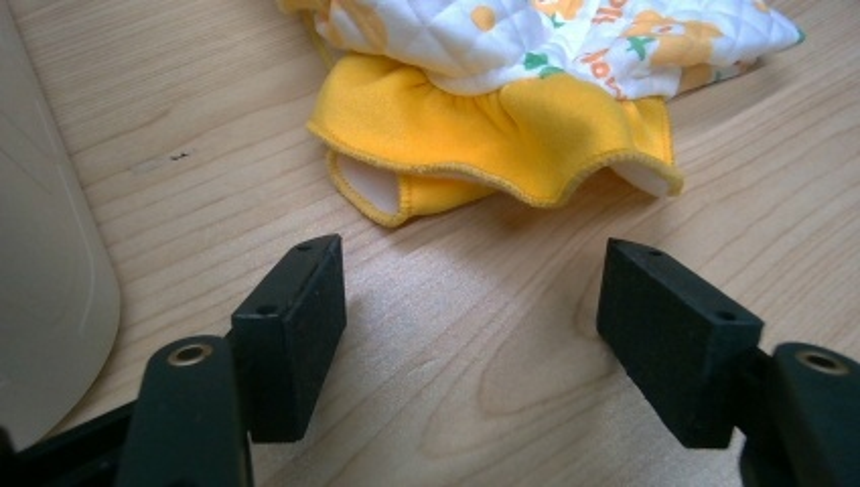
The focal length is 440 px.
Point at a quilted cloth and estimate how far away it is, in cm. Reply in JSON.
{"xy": [650, 47], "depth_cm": 12.1}
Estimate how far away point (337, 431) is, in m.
0.095
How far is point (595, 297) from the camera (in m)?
0.111
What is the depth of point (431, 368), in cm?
10.2
